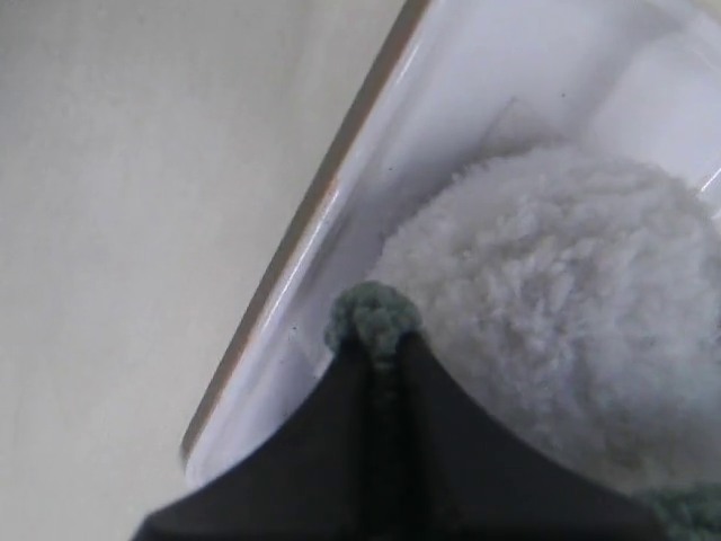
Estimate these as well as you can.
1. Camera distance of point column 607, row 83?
198 millimetres
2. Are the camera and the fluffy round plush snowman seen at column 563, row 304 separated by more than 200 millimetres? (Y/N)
N
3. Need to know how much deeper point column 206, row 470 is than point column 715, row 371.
111 millimetres
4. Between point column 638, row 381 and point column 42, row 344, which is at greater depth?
Point column 42, row 344
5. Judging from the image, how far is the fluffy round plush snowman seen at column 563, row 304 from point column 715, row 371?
41 millimetres
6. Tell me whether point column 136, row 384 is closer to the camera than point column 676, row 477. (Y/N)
N
